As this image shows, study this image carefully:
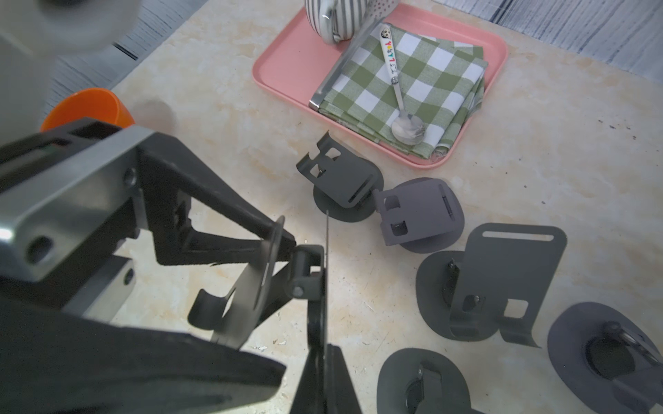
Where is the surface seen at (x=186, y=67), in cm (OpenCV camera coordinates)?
(-23.0, -23.3, 38.2)

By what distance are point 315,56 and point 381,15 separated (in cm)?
10.2

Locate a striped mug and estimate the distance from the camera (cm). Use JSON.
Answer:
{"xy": [337, 17], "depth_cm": 30.1}

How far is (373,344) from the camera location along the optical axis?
23.1 centimetres

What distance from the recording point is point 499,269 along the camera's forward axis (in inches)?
6.24

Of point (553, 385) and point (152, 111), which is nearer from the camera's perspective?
point (553, 385)

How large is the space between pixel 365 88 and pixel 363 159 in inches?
3.54

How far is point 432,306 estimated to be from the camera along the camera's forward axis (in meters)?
0.234

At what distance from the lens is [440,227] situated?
238 mm

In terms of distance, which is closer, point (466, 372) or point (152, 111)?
point (466, 372)

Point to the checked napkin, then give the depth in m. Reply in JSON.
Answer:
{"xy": [412, 79], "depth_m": 0.302}

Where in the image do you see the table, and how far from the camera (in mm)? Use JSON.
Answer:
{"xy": [537, 144], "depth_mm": 271}

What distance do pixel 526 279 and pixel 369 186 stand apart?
154mm

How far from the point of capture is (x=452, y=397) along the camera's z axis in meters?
0.209

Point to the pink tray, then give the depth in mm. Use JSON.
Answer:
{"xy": [279, 68], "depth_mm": 353}

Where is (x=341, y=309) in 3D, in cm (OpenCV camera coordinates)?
(1.6, 8.8, 24.4)

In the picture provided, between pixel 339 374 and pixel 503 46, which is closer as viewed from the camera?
pixel 339 374

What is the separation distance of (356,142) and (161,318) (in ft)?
0.993

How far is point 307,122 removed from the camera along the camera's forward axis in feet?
1.048

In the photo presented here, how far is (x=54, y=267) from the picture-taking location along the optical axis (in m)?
0.068

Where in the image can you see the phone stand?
(258, 283)

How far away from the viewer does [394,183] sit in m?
0.279

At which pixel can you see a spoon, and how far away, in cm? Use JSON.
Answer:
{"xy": [398, 93], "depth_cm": 29.3}
